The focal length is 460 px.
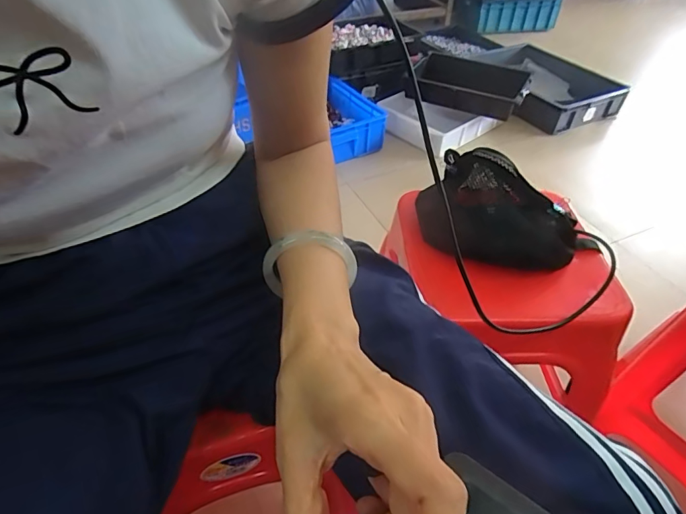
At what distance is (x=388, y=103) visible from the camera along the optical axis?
204.1cm

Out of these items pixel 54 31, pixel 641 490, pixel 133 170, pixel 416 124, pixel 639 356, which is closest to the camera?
pixel 54 31

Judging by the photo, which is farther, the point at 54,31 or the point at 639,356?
the point at 639,356

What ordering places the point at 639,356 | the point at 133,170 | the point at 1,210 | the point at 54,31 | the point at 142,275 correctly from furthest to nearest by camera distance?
the point at 639,356 → the point at 142,275 → the point at 133,170 → the point at 1,210 → the point at 54,31

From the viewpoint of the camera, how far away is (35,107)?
19.9 centimetres

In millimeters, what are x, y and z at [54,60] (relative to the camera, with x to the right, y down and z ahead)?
(-121, -82, 191)

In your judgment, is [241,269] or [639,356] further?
[639,356]

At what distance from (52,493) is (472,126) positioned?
1.851 meters

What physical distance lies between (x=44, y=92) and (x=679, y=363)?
0.955 m

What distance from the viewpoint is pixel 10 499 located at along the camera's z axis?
283mm

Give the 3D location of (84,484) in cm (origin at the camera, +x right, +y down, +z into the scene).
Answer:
(-18.1, 15.9, 31.9)

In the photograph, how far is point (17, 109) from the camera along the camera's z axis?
0.646 ft

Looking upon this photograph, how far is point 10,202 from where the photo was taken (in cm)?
24.2

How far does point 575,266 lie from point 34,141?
0.647 metres

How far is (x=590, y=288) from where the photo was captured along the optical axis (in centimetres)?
62.5

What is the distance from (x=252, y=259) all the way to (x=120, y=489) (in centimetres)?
19.9

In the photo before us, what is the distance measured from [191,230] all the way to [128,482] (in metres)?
0.194

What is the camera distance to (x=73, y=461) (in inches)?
12.59

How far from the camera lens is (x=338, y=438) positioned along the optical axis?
19.6 centimetres

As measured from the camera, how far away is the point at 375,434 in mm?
183

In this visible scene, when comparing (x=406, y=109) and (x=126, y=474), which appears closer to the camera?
(x=126, y=474)

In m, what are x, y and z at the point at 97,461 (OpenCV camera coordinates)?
(-0.178, 0.148, 0.330)

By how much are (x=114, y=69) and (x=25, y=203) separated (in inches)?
3.98
